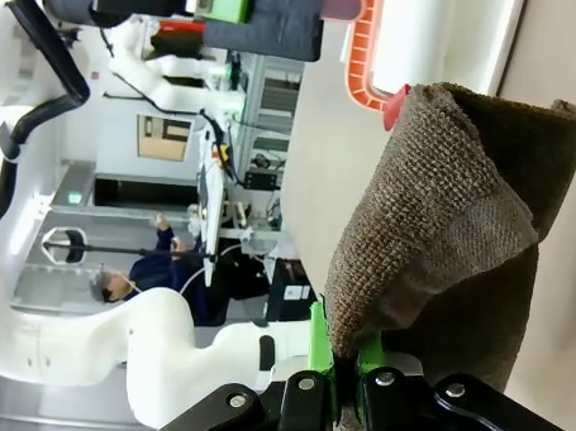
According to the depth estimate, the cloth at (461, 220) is 10.9 centimetres from the camera.
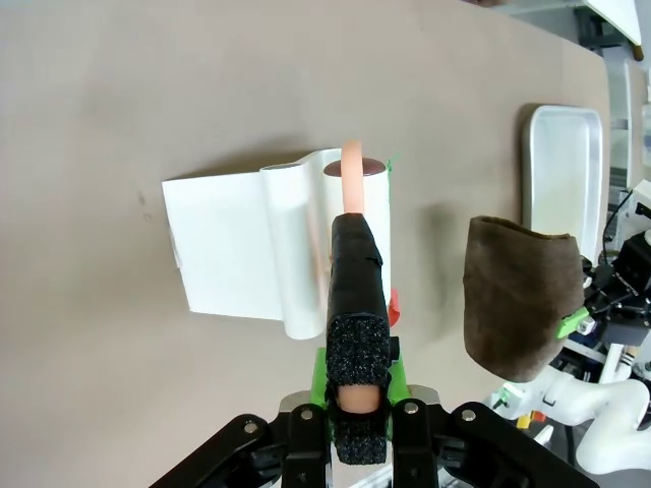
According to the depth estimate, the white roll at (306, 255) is 21.2 centimetres from the camera.
